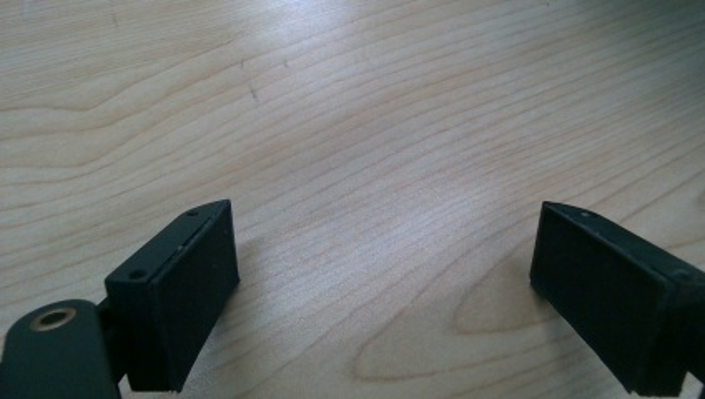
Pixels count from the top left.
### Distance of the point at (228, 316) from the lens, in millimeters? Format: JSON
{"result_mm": 100}

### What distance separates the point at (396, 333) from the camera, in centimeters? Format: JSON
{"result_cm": 9.7}

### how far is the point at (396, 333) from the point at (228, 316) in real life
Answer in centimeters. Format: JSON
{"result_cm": 4.6}

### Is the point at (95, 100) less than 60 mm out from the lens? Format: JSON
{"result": false}

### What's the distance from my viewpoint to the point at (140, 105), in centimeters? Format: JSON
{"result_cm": 13.5}

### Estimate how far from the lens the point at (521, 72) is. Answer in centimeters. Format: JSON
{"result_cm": 14.1}

